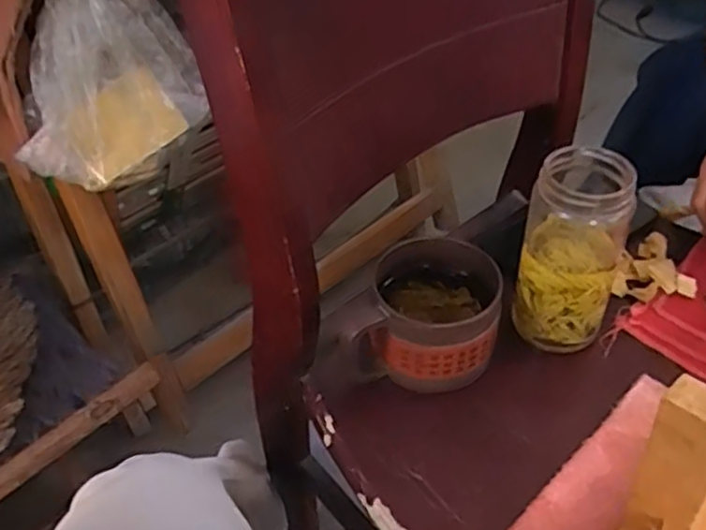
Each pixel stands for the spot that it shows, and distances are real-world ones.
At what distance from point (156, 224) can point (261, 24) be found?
2.059ft

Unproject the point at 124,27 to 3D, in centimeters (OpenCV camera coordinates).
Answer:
(-19.6, -20.3, 60.6)

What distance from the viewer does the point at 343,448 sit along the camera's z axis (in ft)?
1.680

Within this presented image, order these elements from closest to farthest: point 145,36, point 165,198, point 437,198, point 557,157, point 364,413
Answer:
point 557,157 → point 364,413 → point 145,36 → point 165,198 → point 437,198

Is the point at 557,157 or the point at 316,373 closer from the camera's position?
the point at 557,157

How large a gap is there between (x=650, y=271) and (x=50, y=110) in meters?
0.534

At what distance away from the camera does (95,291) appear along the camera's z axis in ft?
2.823

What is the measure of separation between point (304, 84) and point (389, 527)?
0.958 feet

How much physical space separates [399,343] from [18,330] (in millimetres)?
422

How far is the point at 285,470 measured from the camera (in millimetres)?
693

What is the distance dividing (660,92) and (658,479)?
2.188ft

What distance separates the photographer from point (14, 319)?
71.8 centimetres

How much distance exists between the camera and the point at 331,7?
17.17 inches

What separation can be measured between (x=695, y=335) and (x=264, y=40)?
0.406 meters

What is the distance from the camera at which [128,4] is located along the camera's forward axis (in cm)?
63.2

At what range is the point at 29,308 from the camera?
727 mm

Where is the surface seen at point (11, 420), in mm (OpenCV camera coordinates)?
(-310, 141, 642)

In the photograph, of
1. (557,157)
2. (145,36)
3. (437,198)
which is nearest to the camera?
(557,157)

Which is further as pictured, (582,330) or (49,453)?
(49,453)

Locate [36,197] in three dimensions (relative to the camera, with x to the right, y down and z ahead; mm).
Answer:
(-325, -70, 728)

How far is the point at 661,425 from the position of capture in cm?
32.1

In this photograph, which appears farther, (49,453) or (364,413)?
(49,453)

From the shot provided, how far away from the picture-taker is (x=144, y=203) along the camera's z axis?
2.982 feet
